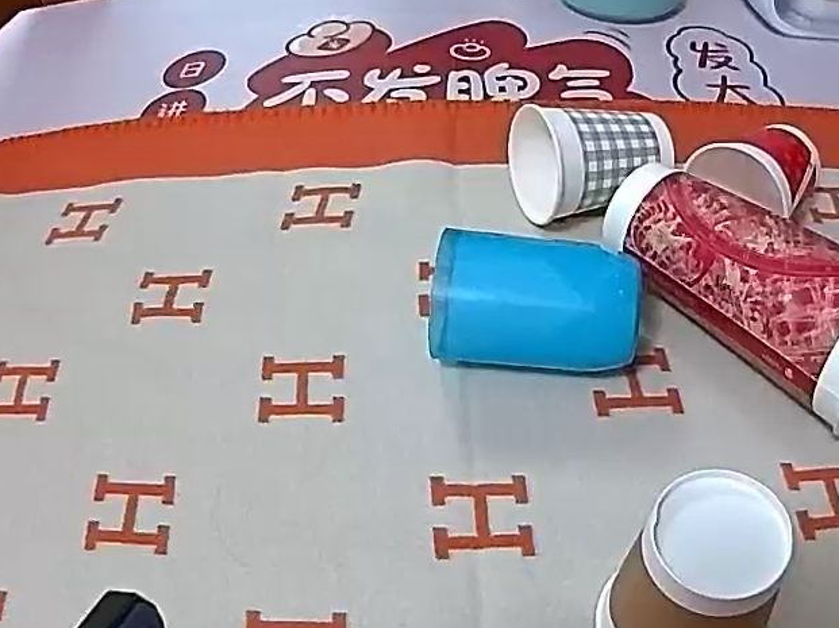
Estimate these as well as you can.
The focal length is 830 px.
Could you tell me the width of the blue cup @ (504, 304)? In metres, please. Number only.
0.068
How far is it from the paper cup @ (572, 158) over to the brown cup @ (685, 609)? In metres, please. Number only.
0.298
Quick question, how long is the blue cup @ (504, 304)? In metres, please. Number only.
0.107
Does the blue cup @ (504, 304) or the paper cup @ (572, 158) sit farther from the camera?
paper cup
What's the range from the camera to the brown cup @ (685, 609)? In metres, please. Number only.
0.297
